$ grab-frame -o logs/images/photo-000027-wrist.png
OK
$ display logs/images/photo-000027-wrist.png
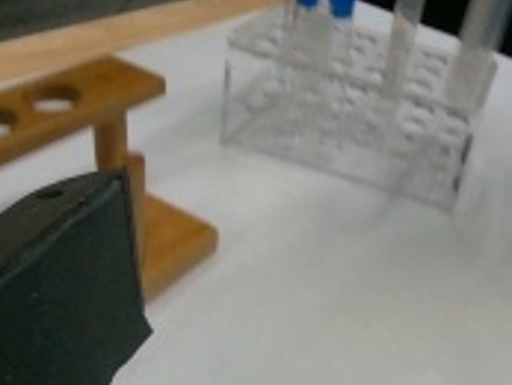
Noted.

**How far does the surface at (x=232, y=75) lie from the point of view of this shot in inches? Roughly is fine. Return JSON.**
{"estimate_in": 15}

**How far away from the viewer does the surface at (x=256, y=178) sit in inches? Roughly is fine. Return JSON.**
{"estimate_in": 16}

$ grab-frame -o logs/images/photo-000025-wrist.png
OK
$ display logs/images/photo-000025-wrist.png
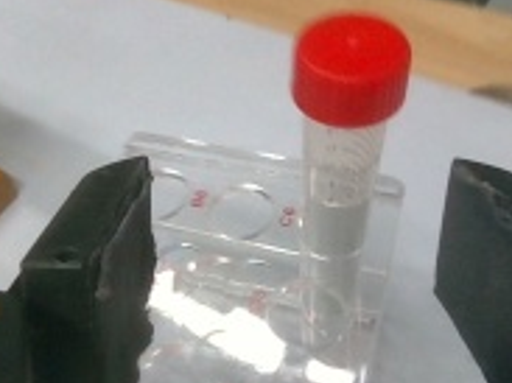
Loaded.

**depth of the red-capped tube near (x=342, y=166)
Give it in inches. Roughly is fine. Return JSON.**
{"estimate_in": 5}

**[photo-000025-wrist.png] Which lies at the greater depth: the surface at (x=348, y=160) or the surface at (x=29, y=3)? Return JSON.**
{"estimate": "surface at (x=29, y=3)"}

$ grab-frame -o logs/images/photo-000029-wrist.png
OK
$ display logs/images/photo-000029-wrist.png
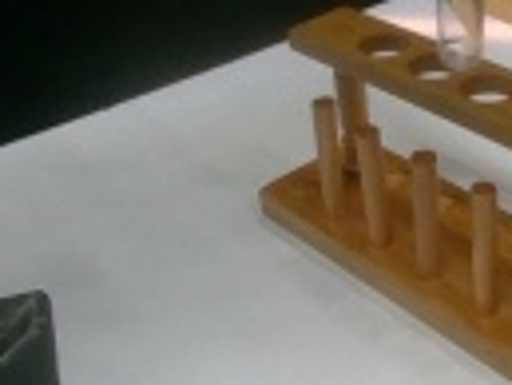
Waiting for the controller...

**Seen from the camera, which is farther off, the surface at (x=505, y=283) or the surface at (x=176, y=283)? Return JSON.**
{"estimate": "surface at (x=176, y=283)"}

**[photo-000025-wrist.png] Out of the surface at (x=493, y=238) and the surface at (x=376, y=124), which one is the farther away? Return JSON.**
{"estimate": "surface at (x=376, y=124)"}

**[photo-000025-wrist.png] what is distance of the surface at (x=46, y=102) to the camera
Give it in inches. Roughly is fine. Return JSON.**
{"estimate_in": 12}

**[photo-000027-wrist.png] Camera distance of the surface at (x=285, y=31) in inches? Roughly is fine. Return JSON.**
{"estimate_in": 16}

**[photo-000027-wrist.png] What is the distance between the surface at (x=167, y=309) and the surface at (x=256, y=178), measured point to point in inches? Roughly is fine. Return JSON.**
{"estimate_in": 5}

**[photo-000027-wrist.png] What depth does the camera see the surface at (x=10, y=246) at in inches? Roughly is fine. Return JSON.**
{"estimate_in": 3}

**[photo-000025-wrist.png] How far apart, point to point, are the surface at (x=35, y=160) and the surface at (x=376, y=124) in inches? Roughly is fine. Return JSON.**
{"estimate_in": 8}

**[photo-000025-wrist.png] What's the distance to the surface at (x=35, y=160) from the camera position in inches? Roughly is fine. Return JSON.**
{"estimate_in": 11}

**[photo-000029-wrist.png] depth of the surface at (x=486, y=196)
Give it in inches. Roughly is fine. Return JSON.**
{"estimate_in": 12}

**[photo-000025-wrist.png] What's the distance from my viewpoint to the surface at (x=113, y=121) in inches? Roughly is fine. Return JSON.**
{"estimate_in": 11}

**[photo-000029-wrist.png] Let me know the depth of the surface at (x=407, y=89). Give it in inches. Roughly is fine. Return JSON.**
{"estimate_in": 14}

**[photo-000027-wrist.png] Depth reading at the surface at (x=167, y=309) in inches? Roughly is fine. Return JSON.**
{"estimate_in": 12}

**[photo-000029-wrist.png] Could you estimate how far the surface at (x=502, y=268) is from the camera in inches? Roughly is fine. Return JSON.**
{"estimate_in": 14}

